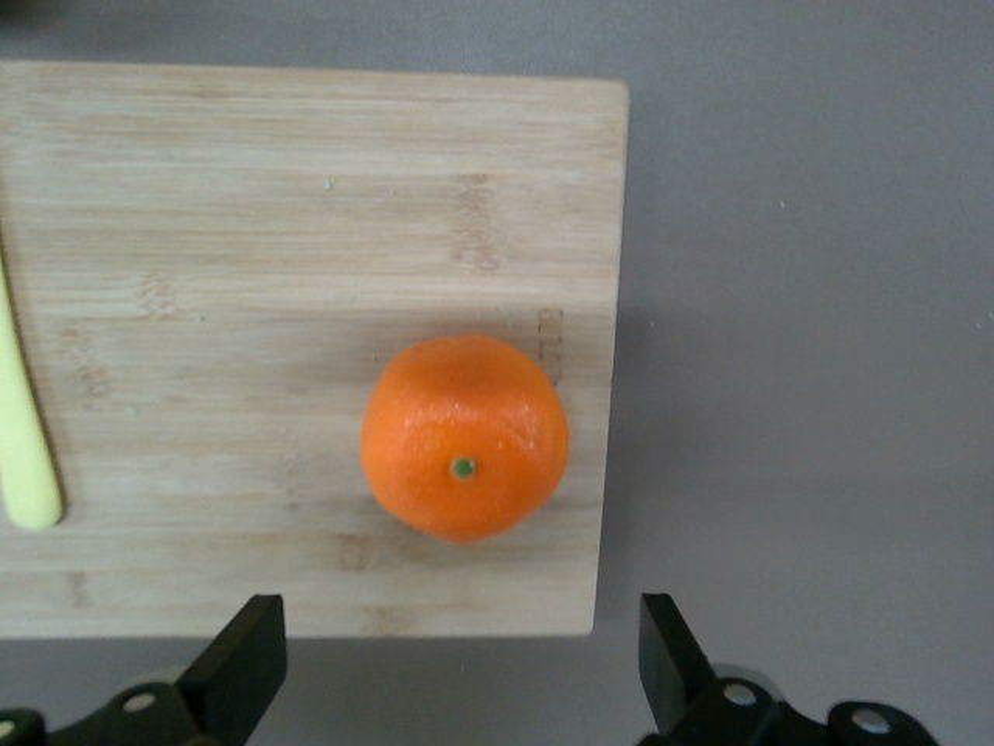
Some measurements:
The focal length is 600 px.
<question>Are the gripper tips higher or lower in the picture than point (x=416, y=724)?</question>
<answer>higher</answer>
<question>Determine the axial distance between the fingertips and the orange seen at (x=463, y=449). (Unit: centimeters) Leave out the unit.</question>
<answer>3.1</answer>
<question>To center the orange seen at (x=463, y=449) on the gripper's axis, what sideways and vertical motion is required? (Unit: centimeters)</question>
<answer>left 0.2; up 3.7</answer>
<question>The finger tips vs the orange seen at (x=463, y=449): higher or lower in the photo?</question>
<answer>lower</answer>
